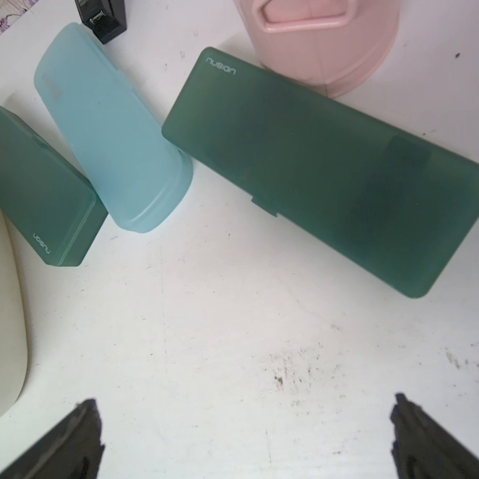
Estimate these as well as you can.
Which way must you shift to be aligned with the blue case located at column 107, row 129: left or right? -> left
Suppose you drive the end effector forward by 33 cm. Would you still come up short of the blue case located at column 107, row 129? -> nope
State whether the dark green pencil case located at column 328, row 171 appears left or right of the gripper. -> right
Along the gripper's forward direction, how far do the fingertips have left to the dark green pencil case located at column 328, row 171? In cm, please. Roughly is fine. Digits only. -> 11
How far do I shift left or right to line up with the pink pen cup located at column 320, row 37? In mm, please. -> right: 41
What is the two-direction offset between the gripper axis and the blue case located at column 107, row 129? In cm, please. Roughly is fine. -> left: 11; up: 6
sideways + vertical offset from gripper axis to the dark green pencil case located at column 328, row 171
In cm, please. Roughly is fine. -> right: 5; up: 5
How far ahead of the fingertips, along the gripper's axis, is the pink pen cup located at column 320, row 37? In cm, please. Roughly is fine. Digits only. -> 12
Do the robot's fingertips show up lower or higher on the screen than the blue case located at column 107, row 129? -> lower
